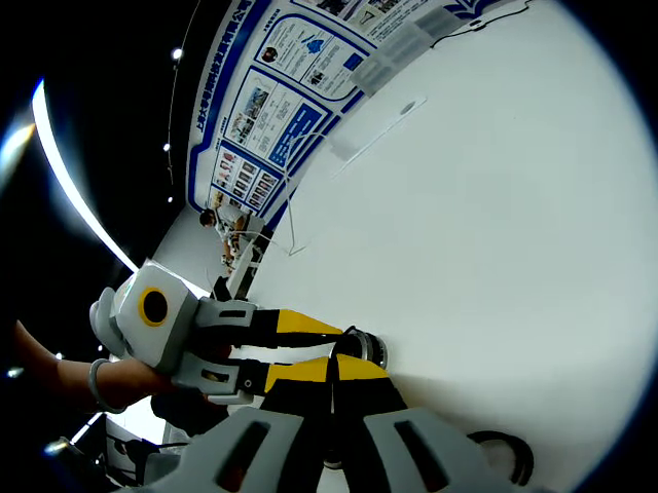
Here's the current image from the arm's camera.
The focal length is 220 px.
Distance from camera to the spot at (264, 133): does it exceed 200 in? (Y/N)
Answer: N
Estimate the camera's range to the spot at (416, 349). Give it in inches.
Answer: 4.5 in
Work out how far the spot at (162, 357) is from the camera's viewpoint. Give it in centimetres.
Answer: 10.2 cm
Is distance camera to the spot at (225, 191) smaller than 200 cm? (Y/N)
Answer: N
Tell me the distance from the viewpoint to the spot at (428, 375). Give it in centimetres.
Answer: 9.7 cm
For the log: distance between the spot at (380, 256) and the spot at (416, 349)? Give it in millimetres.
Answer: 97 mm
